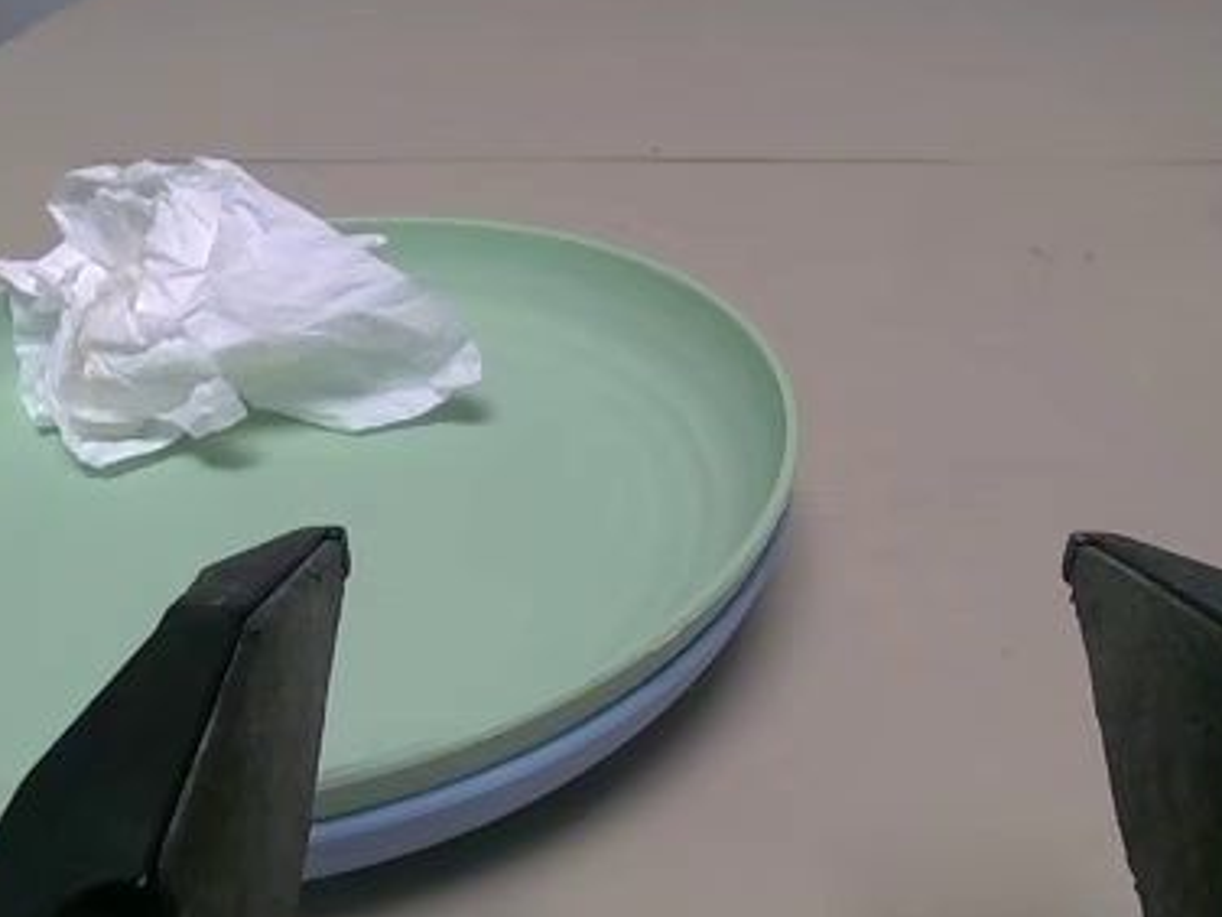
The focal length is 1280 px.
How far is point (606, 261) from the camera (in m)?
0.282
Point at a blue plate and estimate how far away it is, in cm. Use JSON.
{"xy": [362, 824], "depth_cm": 15.8}
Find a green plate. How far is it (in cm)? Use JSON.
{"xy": [524, 489], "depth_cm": 23.9}
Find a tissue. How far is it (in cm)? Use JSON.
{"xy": [212, 307], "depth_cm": 24.8}
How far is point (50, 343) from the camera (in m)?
0.270
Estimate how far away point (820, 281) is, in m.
0.349
